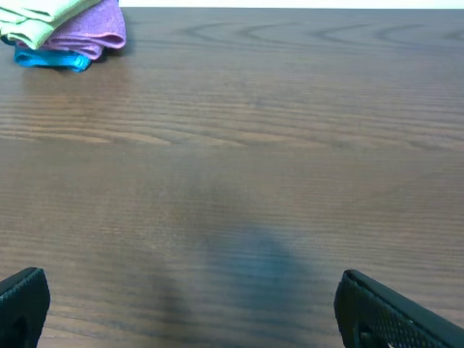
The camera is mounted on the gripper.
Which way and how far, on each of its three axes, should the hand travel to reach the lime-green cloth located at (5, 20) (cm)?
Left: 19.9 centimetres, then up: 7.4 centimetres, then forward: 30.2 centimetres.
